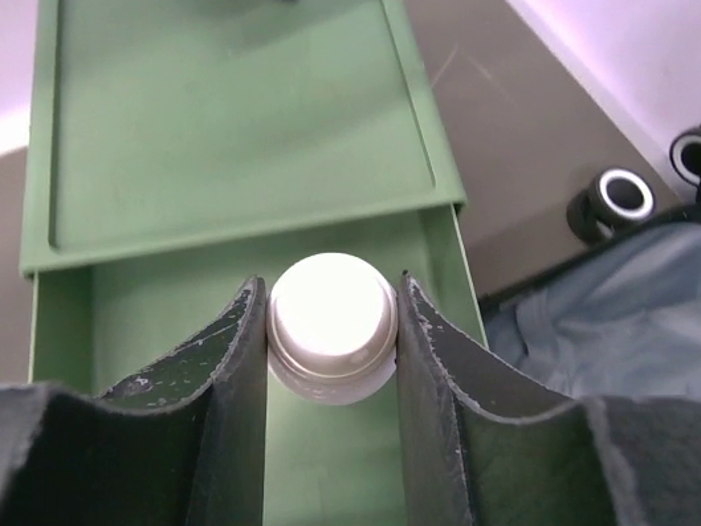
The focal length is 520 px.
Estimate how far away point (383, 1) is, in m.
0.260
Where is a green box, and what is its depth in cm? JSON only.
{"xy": [200, 115], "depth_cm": 23.6}
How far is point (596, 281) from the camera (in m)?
0.366
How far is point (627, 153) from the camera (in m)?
0.494
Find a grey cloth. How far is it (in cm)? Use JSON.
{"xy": [668, 314], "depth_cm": 40.6}
